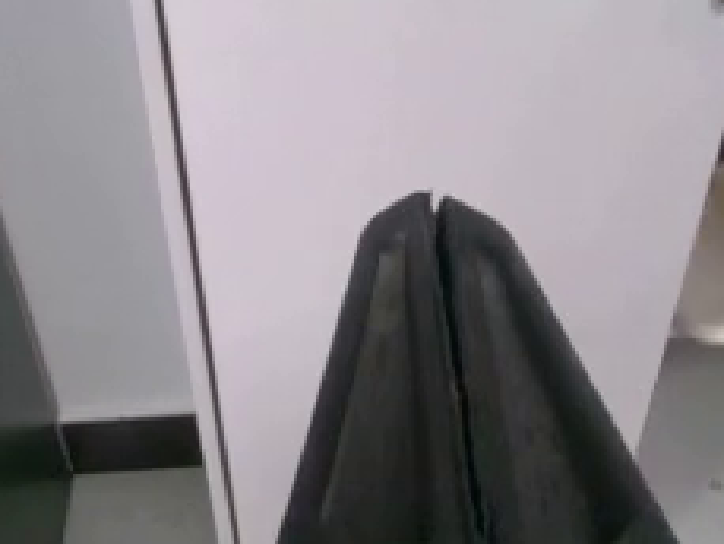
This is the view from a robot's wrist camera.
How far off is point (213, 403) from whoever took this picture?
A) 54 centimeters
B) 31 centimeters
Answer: A)
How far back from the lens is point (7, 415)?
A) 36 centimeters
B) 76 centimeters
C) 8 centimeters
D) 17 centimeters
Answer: B)
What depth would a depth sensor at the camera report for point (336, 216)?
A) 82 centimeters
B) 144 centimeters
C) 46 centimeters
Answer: C)
